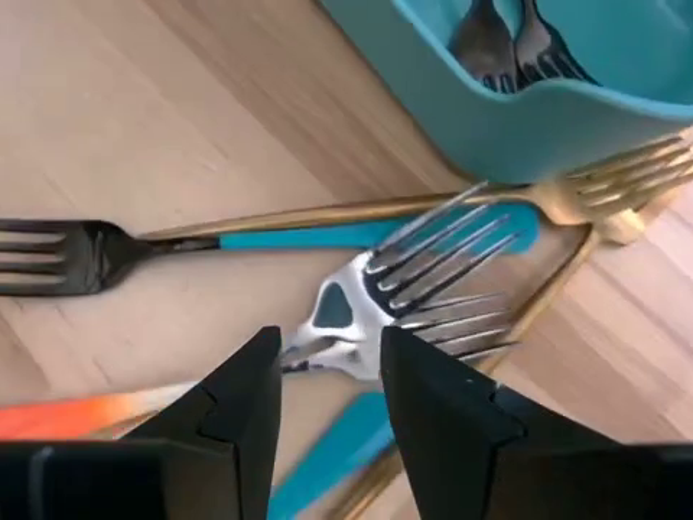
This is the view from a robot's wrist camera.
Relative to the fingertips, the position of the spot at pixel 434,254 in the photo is higher.
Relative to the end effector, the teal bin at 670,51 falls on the right.
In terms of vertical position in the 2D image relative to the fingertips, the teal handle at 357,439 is further down.
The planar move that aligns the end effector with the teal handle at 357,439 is 0.009 m right and 0.049 m down.
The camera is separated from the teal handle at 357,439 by 0.148 m.
